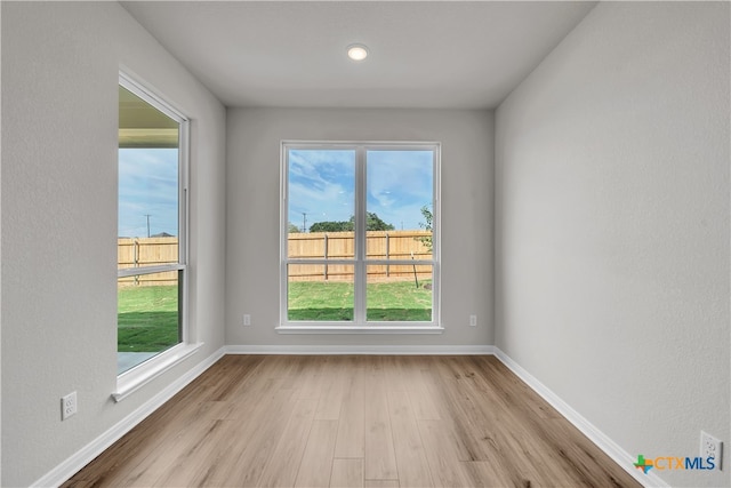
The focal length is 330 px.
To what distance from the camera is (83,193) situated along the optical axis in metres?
1.79

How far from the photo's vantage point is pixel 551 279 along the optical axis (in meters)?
2.50

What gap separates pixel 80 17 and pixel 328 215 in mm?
2376

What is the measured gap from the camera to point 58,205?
164cm

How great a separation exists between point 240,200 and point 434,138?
7.16ft

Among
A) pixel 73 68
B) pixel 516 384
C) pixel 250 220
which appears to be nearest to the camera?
pixel 73 68

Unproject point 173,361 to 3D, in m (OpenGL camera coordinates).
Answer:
(-1.48, -0.91, -2.58)

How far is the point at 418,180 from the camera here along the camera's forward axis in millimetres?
3691

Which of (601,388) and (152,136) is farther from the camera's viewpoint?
(152,136)

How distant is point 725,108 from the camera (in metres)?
1.33

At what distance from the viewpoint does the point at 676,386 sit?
4.92 feet

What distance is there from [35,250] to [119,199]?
710mm

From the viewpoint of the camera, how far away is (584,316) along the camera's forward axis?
6.98ft

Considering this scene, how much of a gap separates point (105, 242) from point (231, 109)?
2169 mm

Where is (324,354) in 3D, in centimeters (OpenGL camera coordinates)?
(-43, -117, -354)

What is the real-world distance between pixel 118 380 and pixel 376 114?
315cm

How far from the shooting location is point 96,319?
1876 millimetres

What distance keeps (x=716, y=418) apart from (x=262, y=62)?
334 cm

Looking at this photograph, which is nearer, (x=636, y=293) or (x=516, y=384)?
(x=636, y=293)

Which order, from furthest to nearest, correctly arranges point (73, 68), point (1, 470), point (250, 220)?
point (250, 220), point (73, 68), point (1, 470)

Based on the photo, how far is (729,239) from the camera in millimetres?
1304

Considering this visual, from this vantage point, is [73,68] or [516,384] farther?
[516,384]

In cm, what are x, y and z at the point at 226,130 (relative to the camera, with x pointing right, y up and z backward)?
(-148, 121, -357)
